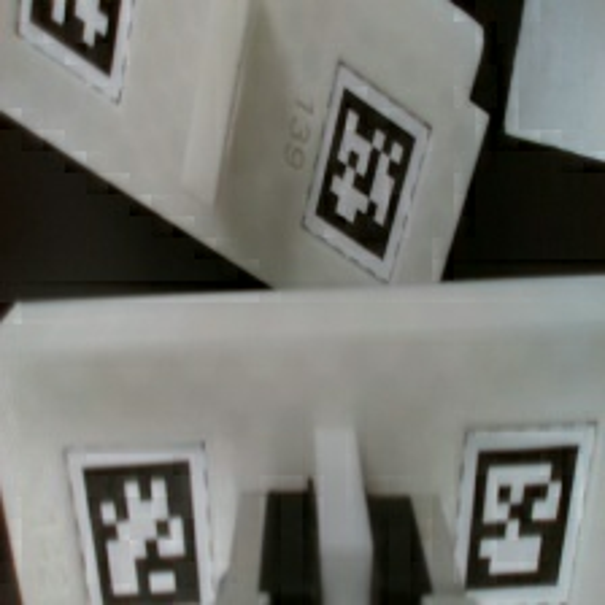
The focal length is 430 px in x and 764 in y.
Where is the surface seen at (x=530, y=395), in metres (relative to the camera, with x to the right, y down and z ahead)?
(0.040, 0.010, 0.076)

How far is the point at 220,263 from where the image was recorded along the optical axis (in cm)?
12.8

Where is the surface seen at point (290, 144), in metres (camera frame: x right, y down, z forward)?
(-0.004, -0.022, 0.109)

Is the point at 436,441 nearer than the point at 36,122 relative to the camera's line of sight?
Yes

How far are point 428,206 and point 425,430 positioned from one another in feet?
0.151

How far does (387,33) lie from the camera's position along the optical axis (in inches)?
4.13

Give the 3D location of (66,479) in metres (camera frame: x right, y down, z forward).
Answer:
(-0.043, 0.018, 0.077)

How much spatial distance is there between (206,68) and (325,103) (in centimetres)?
3.1

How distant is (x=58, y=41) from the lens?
0.343 feet

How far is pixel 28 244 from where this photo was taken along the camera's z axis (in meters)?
0.126

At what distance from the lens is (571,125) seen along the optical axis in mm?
121

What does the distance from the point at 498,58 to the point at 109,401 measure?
10.8 centimetres

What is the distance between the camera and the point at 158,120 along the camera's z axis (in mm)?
108

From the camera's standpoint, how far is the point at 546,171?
0.123m

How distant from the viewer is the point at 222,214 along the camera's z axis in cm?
11.3

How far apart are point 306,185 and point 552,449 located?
0.212 feet

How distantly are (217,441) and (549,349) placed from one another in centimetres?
5.9

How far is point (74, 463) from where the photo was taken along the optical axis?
0.252 feet

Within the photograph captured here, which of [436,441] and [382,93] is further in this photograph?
[382,93]
